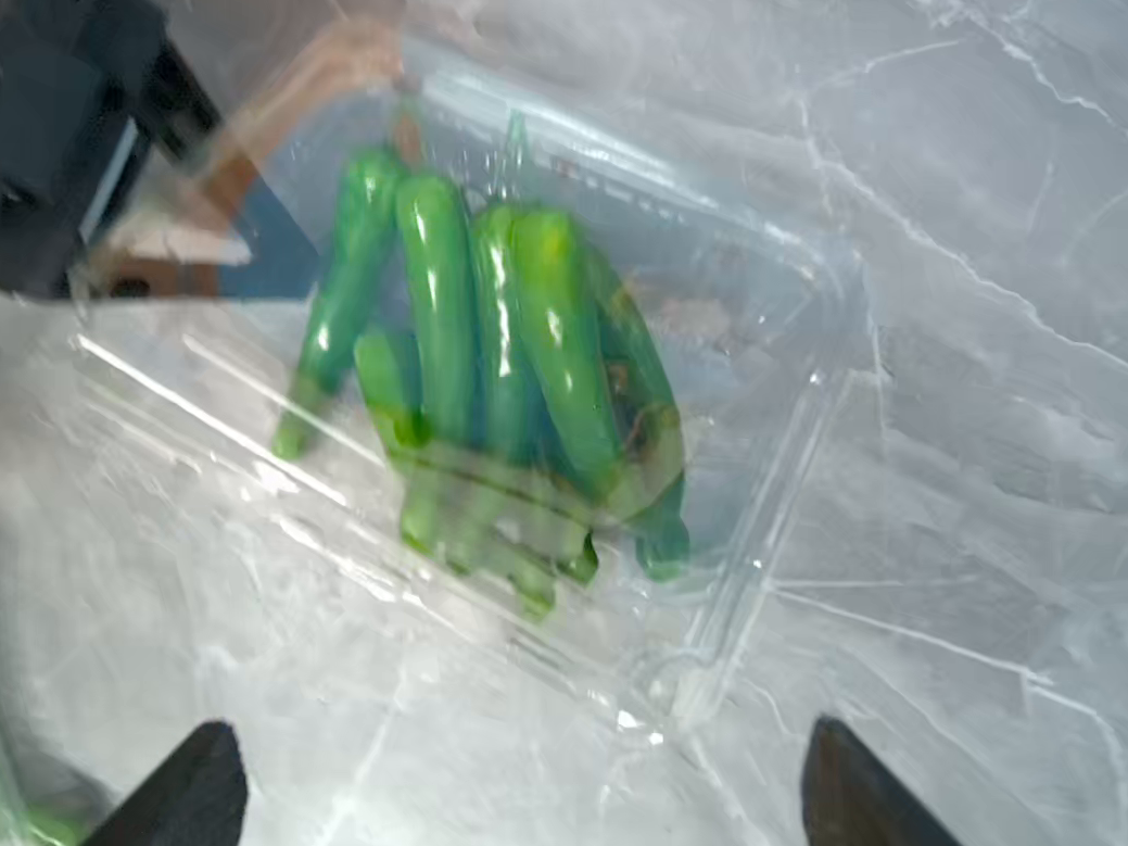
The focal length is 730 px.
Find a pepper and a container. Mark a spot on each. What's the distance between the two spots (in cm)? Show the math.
Pepper: at (363, 235), depth ≈ 21.9 cm
Container: at (747, 289), depth ≈ 26.5 cm
Offset in the image plane ≈ 13.0 cm
Depth offset = 26.5 - 21.9 = 4.6 cm
Distance = √(offset in the image plane² + depth offset²) = √(13.0² + 4.6²) = 13.8 cm
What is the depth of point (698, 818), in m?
0.218
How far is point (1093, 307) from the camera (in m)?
0.259
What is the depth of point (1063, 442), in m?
0.246
